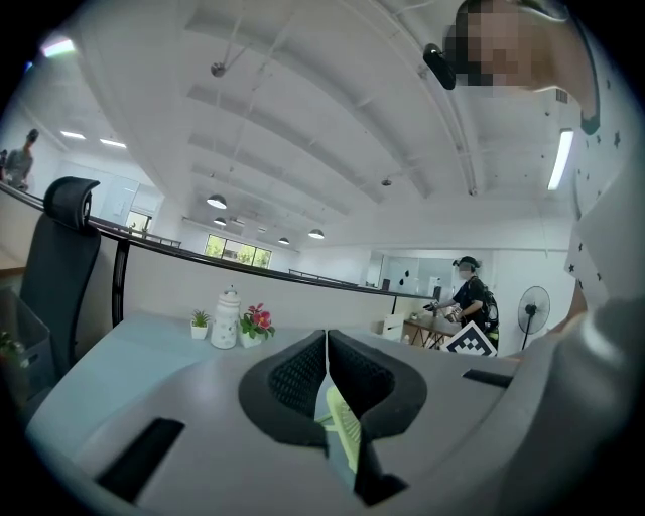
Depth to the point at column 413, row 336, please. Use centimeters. 141.5 cm
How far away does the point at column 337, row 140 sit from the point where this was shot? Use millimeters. 2670 mm
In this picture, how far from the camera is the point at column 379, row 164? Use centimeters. 306.3 cm
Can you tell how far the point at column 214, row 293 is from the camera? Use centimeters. 50.5 cm
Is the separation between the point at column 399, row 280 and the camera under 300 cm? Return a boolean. false
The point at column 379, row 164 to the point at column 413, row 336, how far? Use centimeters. 340.4 cm
